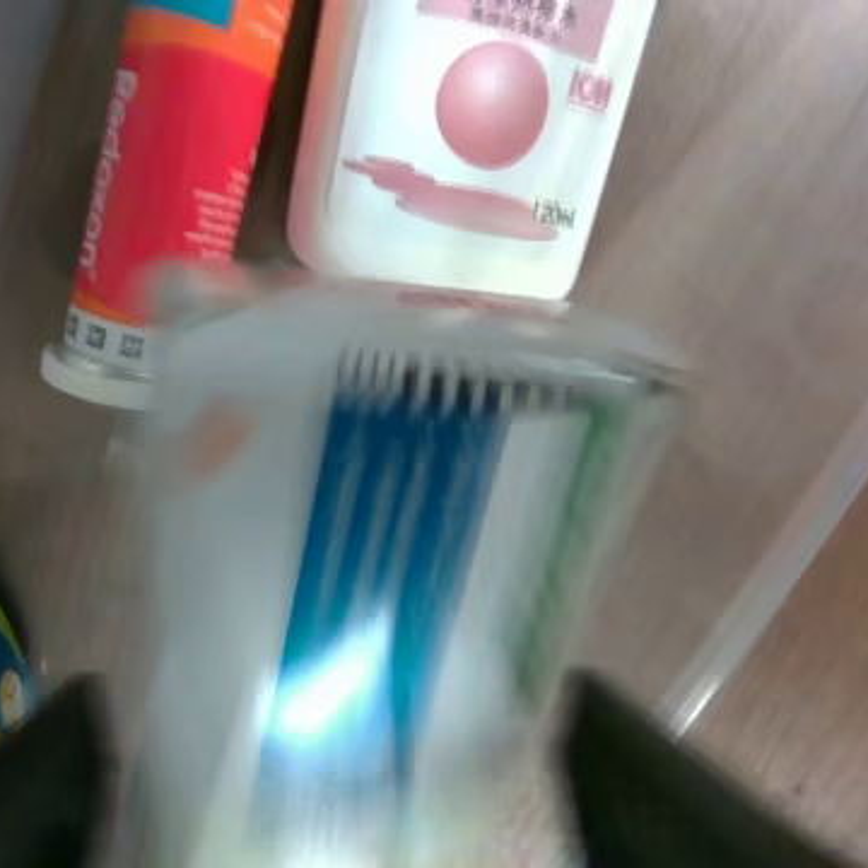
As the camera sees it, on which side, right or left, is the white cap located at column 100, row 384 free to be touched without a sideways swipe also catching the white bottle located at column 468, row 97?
Left
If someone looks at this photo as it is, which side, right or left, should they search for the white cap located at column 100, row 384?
Left
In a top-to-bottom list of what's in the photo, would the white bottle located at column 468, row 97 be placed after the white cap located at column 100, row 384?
No
